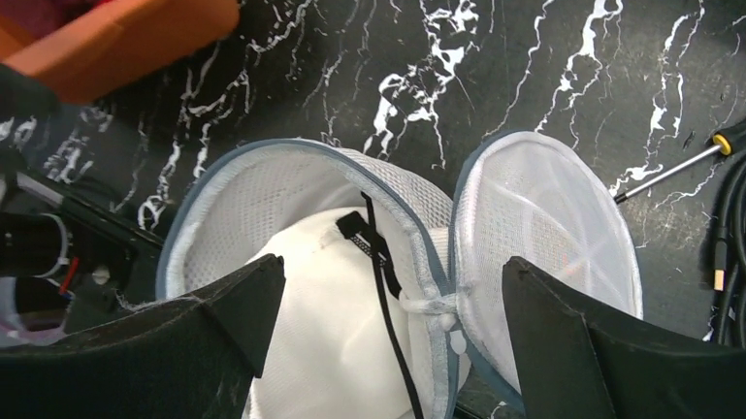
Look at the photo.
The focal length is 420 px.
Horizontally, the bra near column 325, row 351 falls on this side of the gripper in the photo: left
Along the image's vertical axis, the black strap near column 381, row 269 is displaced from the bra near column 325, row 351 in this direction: up.
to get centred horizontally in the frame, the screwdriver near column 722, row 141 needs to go left.
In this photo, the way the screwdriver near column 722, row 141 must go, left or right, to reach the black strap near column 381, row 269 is left.
